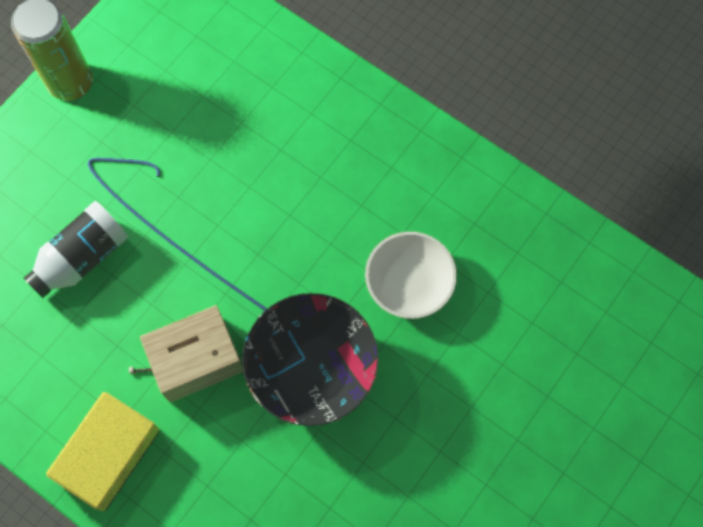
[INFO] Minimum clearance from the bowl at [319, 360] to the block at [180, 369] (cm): 0.5
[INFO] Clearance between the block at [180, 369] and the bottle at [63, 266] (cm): 9.9
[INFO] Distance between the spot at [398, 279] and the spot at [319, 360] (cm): 12.1
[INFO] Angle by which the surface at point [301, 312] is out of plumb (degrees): 34
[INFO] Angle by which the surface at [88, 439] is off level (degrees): 0
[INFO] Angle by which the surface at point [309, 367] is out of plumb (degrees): 90
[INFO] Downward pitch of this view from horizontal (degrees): 71
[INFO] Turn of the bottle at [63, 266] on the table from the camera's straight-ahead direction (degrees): 46
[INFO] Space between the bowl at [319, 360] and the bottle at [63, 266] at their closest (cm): 17.5
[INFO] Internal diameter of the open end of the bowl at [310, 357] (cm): 13.1
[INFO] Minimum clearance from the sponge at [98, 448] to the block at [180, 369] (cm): 2.7
